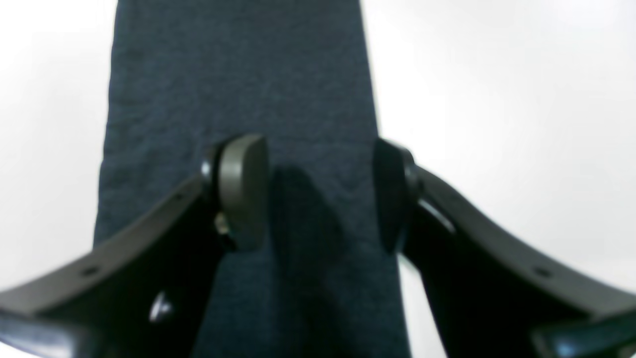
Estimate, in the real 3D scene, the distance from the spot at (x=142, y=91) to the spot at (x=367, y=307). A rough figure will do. 161 mm
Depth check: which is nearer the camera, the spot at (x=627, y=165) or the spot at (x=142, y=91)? the spot at (x=627, y=165)
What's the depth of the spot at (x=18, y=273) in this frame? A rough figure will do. 149 mm
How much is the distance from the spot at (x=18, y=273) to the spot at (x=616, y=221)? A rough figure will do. 298 mm
